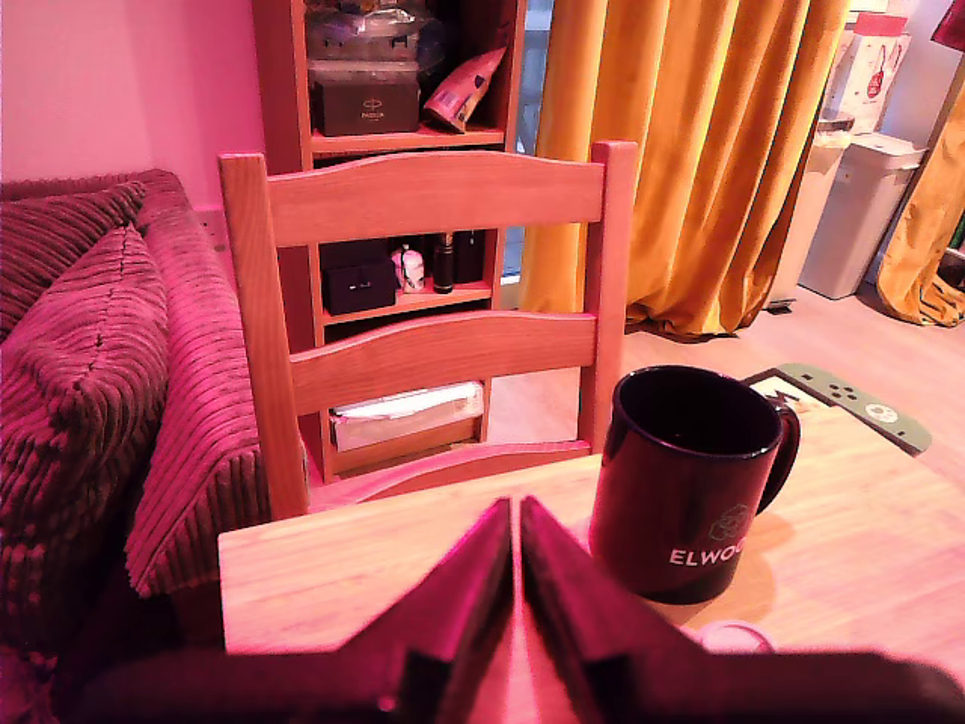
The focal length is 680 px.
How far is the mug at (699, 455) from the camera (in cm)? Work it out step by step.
True span ~ 12.2 cm
Endpoints: (673, 602), (714, 373)
Apparent span = sqrt((714 - 673)**2 + (602 - 373)**2) = 233 px
Depth = focal length * true span / apparent span = 680 * 12.2 / 233 = 35.6 cm
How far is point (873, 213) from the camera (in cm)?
242.8
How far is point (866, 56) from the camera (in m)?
2.267
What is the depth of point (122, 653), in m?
0.723
